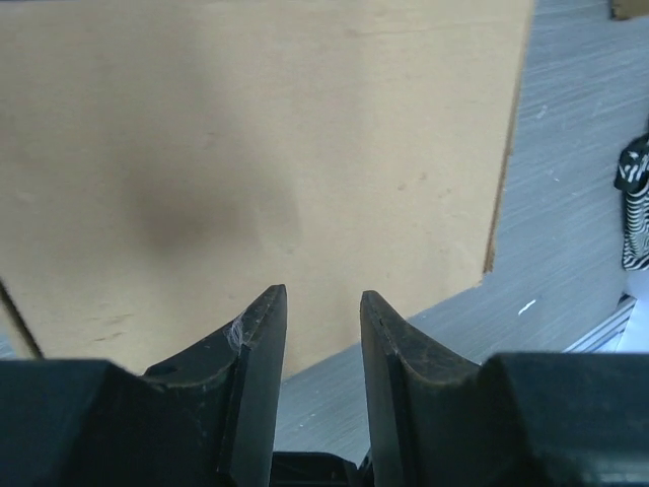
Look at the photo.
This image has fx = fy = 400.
Input: Say the depth of the surface at <478, 208>.
Output: 24.7 centimetres
Input: Tell me how far into the scene the surface at <161, 31> sits, measured from the camera.
Output: 12.3 centimetres
Input: Depth of the surface at <445, 259> from the viewer?
Output: 25.2 centimetres
Input: From where the camera is, is the surface at <296, 361> the more distant one compared to the surface at <502, 288>? Yes or no?
Output: No
Input: does the surface at <304, 59> exceed 20 centimetres in distance from the camera
Yes or no?
Output: No
Input: i need the depth for the surface at <445, 81>
Output: 19.0 centimetres
